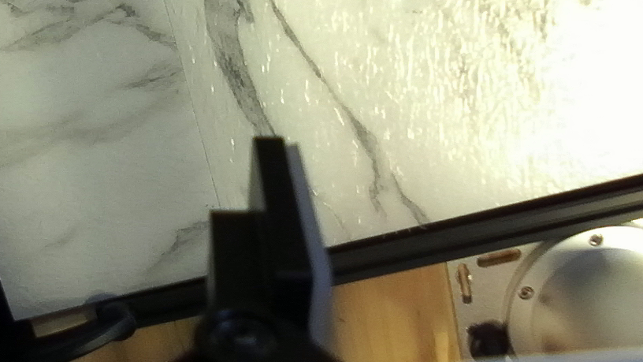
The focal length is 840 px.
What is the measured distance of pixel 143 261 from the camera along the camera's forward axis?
1.855 feet

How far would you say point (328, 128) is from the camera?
553mm

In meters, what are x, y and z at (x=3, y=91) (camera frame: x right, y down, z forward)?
(-0.197, -0.056, 0.516)

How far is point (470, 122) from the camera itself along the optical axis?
564mm

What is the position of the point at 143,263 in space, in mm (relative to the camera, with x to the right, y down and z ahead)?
(-119, 55, 566)

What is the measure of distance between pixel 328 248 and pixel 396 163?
0.071 meters

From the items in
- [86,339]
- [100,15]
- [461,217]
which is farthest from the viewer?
[461,217]

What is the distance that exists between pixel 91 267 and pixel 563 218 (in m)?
0.313

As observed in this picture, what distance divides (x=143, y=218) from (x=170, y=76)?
9.6cm

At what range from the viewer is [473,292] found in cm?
60.9

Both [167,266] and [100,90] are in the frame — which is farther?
[167,266]

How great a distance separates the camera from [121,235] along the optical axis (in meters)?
0.557

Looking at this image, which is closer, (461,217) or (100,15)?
(100,15)

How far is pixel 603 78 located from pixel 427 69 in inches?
4.26

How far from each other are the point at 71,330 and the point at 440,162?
263mm

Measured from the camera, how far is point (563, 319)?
540mm

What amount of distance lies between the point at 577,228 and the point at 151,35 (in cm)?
30.2

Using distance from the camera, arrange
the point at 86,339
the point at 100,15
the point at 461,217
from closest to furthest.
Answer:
the point at 100,15 < the point at 86,339 < the point at 461,217

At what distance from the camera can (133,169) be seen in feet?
1.785

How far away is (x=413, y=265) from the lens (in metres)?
0.580

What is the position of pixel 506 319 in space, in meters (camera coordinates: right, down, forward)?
(0.124, 0.094, 0.620)

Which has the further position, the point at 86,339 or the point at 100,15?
the point at 86,339

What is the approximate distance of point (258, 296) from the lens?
0.382ft
